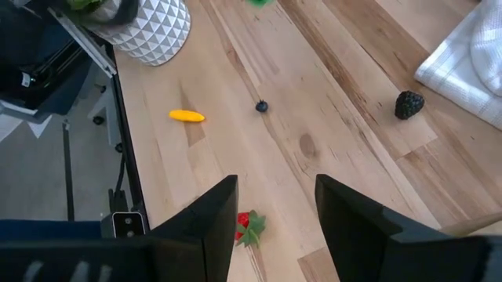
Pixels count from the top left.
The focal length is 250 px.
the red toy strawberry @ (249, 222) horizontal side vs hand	left
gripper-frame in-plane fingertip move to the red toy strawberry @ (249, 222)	left by 0.7 inches, down by 4.7 inches
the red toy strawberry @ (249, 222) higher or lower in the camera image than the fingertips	lower
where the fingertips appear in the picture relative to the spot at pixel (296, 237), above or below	above
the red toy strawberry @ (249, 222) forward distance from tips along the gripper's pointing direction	4.9 inches
